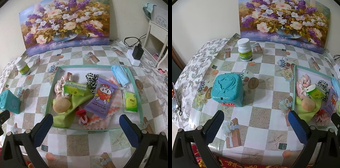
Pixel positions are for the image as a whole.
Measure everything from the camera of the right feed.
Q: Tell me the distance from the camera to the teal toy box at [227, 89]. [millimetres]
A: 188
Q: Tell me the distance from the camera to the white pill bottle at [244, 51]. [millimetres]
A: 311
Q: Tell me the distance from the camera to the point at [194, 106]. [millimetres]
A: 240
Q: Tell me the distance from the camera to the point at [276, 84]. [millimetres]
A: 290
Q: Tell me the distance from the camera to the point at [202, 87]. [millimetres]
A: 283
